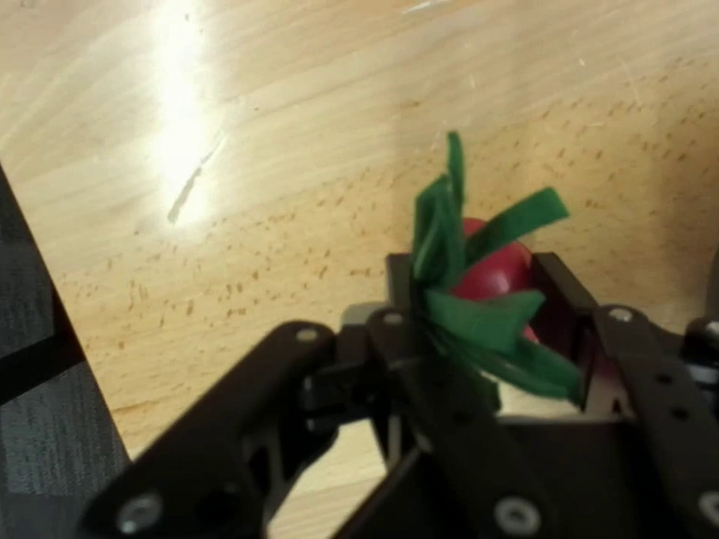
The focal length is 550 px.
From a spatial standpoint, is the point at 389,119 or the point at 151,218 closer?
the point at 389,119

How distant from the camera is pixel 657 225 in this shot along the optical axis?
0.202m

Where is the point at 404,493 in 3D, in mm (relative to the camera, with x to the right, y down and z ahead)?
(7, 32, 79)

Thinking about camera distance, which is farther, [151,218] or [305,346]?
[151,218]

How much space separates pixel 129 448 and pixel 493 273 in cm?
19.3

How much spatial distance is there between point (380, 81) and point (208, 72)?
0.225 ft

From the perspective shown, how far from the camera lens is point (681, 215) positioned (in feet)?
0.655

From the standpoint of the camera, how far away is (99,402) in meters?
1.301

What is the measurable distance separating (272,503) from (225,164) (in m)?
0.166

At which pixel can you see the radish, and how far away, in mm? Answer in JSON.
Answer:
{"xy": [501, 271], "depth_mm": 167}

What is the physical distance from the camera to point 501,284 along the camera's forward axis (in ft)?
0.544

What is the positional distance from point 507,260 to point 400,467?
0.099 meters

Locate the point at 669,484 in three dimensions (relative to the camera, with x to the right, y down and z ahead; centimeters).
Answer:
(4.0, 2.8, 6.9)

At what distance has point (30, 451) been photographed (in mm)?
1368

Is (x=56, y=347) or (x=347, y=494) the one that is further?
(x=56, y=347)

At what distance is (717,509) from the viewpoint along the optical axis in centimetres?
6.5

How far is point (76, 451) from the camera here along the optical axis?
1343 mm

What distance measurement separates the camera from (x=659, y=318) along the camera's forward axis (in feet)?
0.682
